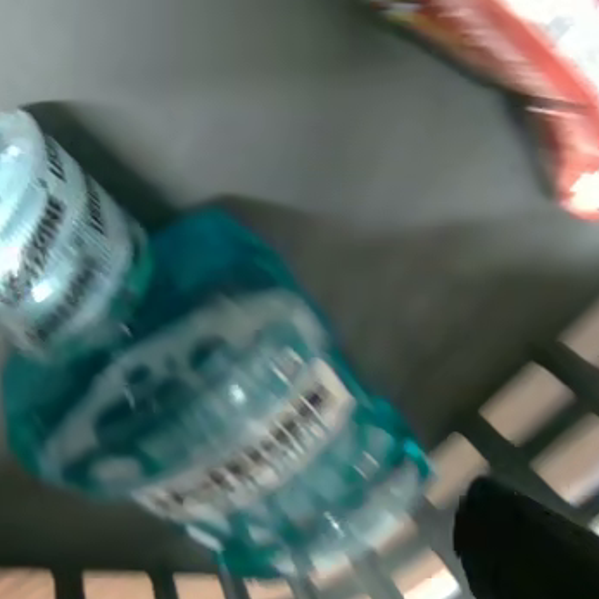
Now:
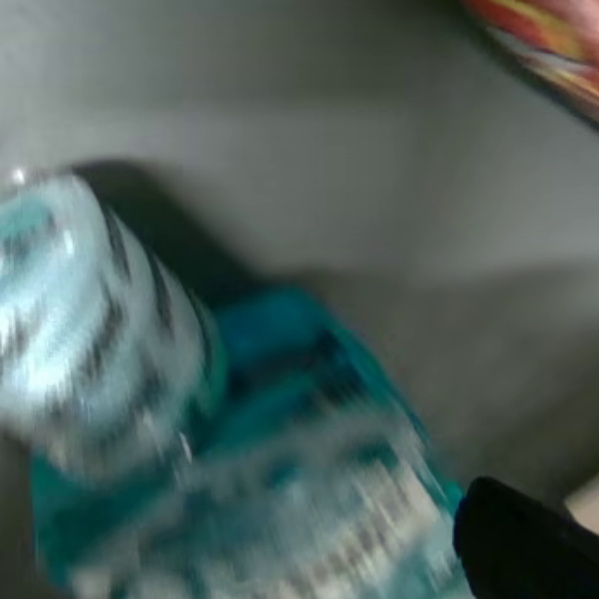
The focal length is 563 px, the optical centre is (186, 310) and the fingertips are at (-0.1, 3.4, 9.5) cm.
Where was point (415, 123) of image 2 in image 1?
[307, 73]
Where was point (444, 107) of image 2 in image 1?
[332, 60]
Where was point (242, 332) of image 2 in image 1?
[169, 245]
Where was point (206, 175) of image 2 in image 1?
[132, 117]
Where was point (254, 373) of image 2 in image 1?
[179, 276]
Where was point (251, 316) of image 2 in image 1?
[177, 234]
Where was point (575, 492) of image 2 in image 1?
[487, 402]
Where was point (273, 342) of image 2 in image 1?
[193, 249]
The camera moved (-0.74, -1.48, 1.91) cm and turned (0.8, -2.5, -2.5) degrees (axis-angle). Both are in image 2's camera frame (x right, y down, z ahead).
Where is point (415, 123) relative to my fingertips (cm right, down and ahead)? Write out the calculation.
Match in image 1: (307, 73)
Lens distortion: small
Corrected for the turn = (307, 73) rotated by (-0.8, 2.5, 2.5) degrees = (342, 86)
Parallax in x = 342 - 415 = -73 px
Pixels from centre = 342 - 186 = 156 px
Depth = (focal length * move right - pixels from centre * move ahead) / parallax = (563 * (-0.74) - 156 * 1.91) / (-73) = (-416.62 - 297.96) / (-73) = -714.58 / (-73) = 9.8 cm
Right of the camera = (x - centre x) * depth / focal length = (415 - 186) * 9.8 / 563 = 4.0 cm
Down from the camera = (y - centre y) * depth / focal length = (123 - 310) * 9.8 / 563 = -3.3 cm
Offset = (right, down, depth) - fingertips = (4.0, -3.3, 9.8) - (-0.1, 3.4, 9.5) = (4.1, -6.7, 0.3) cm
If I closed now, would that point be between the fingertips? no
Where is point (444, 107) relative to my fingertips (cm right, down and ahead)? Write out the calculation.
Match in image 1: (332, 60)
Lens distortion: small
Corrected for the turn = (332, 60) rotated by (-0.8, 2.5, 2.5) degrees = (368, 73)
Parallax in x = 368 - 444 = -76 px
Pixels from centre = 368 - 186 = 182 px
Depth = (focal length * move right - pixels from centre * move ahead) / parallax = (563 * (-0.74) - 182 * 1.91) / (-76) = (-416.62 - 347.62) / (-76) = -764.24 / (-76) = 10.1 cm
Right of the camera = (x - centre x) * depth / focal length = (444 - 186) * 10.1 / 563 = 4.6 cm
Down from the camera = (y - centre y) * depth / focal length = (107 - 310) * 10.1 / 563 = -3.6 cm
Offset = (right, down, depth) - fingertips = (4.6, -3.6, 10.1) - (-0.1, 3.4, 9.5) = (4.7, -7.0, 0.6) cm
If I closed now, would that point be between the fingertips? no
